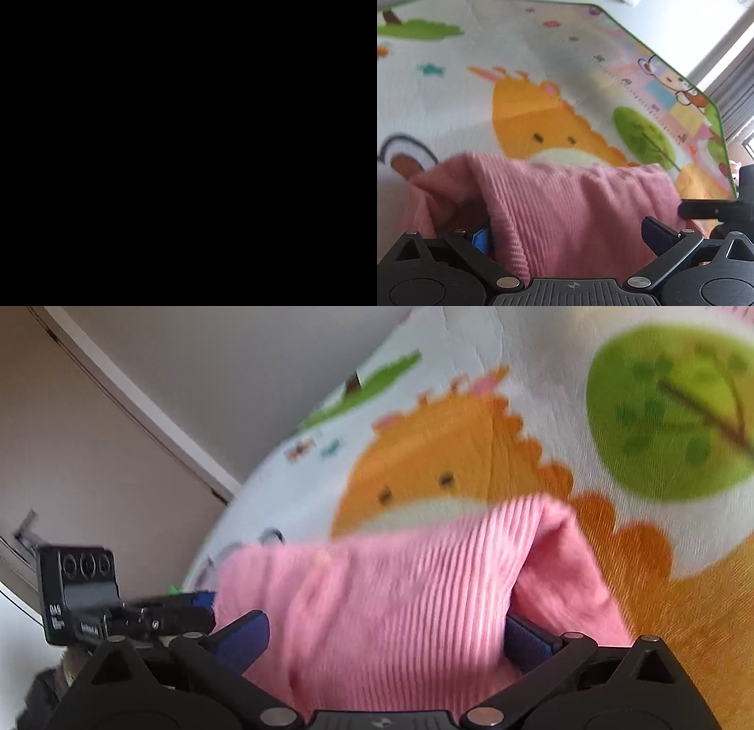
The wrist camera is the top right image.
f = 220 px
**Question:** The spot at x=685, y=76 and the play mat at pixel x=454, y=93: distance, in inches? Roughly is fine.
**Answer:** approx. 67 inches

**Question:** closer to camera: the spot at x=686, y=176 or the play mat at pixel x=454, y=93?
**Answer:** the play mat at pixel x=454, y=93

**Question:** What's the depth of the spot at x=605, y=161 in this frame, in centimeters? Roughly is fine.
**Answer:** approx. 33 centimeters

